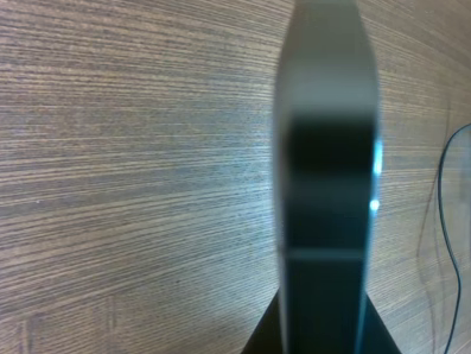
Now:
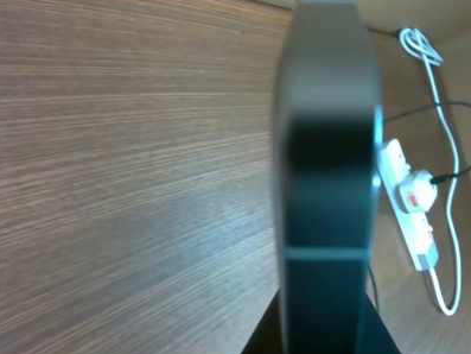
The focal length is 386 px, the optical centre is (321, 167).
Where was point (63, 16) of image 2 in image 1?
out of view
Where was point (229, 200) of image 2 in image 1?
hidden
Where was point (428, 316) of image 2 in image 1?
[468, 318]
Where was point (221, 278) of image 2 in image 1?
hidden
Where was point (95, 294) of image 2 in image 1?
[200, 172]
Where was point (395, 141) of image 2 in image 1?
out of view
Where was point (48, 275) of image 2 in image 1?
[166, 137]
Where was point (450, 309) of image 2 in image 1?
out of view
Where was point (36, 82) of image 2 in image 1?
out of view
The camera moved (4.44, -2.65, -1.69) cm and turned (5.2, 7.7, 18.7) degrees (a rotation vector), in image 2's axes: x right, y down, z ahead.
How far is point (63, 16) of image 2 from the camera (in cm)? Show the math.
In image 1: out of view, so can't triangulate
Depth ≈ 25.6 cm
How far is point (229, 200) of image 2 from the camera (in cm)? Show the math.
In image 1: hidden, so can't triangulate
Depth ≈ 33.5 cm
